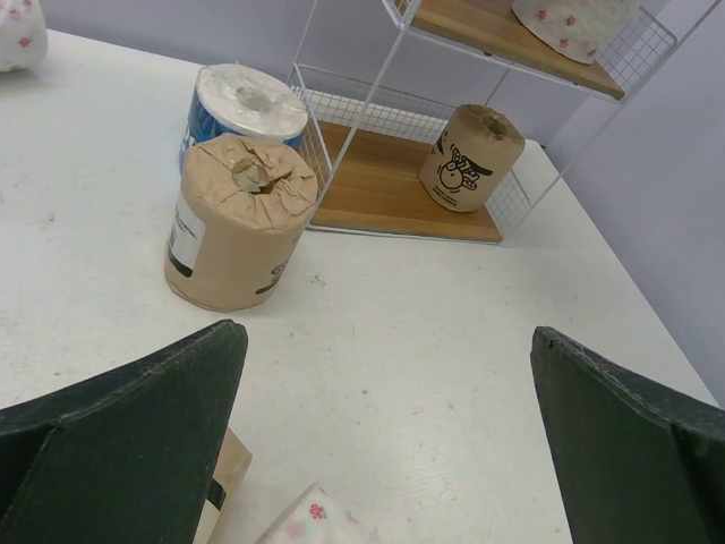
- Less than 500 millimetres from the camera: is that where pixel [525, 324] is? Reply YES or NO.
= NO
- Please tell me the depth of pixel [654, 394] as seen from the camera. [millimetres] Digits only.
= 86
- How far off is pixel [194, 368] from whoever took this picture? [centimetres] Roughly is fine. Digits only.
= 12
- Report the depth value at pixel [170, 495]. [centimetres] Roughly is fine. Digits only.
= 11
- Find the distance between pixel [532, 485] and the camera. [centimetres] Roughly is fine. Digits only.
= 46
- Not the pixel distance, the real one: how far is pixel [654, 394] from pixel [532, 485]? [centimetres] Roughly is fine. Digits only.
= 44
